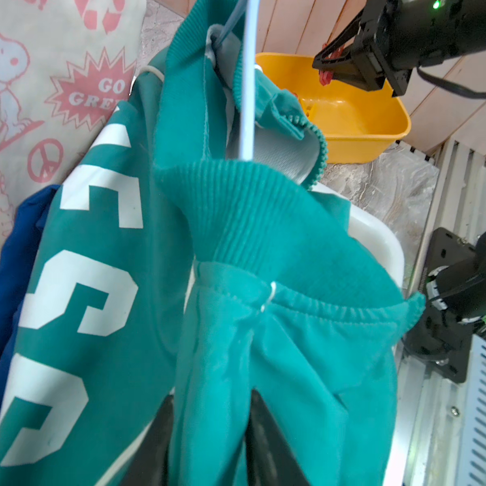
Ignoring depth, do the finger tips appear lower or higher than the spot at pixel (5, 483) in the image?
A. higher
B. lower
A
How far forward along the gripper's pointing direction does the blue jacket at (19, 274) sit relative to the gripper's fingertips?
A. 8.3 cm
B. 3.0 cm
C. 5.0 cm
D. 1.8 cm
A
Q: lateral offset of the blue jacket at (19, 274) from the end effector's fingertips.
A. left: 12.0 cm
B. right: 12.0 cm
A
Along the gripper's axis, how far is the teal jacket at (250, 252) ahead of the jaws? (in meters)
0.014 m.
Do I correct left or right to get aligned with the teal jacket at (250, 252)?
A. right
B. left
A
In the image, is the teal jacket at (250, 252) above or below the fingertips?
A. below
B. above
B
